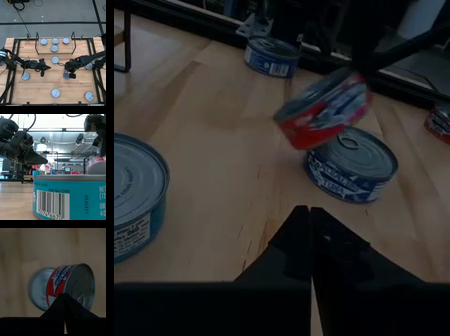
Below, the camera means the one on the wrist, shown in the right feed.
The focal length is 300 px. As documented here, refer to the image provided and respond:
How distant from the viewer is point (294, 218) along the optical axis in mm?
93

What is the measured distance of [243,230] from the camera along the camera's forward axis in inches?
8.34

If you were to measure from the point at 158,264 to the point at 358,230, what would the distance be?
15.1cm

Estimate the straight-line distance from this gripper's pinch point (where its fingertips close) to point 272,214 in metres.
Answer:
0.12

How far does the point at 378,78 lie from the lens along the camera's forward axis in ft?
1.80

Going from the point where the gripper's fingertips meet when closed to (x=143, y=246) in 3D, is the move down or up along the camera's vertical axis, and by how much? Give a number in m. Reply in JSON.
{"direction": "down", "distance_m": 0.025}

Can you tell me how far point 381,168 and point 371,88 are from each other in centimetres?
31.5

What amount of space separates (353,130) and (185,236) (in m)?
0.20

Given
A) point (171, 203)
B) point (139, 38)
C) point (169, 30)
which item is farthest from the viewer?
point (169, 30)

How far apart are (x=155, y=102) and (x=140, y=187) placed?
0.16 m

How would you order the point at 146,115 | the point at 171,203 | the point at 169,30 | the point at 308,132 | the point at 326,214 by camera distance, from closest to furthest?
the point at 326,214, the point at 171,203, the point at 308,132, the point at 146,115, the point at 169,30

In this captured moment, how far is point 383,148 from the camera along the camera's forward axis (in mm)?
301

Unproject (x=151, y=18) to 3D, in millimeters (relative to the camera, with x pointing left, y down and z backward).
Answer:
(217, -250, -506)

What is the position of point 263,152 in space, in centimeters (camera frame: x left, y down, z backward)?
(1.8, -1.5, -29.4)

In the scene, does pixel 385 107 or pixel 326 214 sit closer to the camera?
pixel 326 214

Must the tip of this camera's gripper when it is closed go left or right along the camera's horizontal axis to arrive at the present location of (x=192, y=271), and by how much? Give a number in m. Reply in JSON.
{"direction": "left", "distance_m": 0.065}

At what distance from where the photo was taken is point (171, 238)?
19.0cm

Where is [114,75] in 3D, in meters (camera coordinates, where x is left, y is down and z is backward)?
(0.182, -0.101, -0.329)

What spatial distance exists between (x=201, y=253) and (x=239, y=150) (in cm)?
12.0

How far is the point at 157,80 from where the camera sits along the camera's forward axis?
0.35 metres

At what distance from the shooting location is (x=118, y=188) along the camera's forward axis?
0.17 meters

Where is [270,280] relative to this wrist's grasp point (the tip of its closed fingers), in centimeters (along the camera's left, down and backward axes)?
(1.4, 0.2, 5.1)

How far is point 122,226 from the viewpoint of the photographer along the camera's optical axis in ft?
0.50

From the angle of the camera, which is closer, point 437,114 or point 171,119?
point 171,119

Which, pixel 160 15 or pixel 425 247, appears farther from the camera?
pixel 160 15

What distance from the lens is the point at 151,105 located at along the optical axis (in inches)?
11.94

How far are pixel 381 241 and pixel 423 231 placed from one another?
5.4 cm
